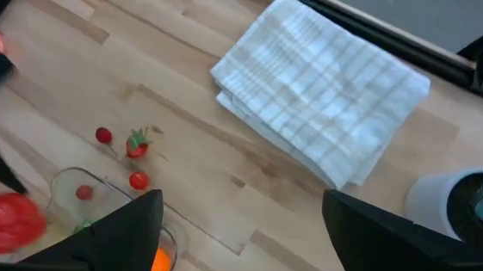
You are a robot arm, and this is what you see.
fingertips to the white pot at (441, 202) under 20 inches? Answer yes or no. Yes.
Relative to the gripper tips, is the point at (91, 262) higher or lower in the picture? Lower.
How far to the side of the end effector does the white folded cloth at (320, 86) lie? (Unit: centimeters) 12.2 centimeters to the right.
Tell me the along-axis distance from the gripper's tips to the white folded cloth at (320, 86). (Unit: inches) 11.7 inches.
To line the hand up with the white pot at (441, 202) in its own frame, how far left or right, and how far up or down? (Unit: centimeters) 22.2 centimeters to the right; 9.8 centimeters down.
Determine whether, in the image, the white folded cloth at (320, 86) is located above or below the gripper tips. Above.
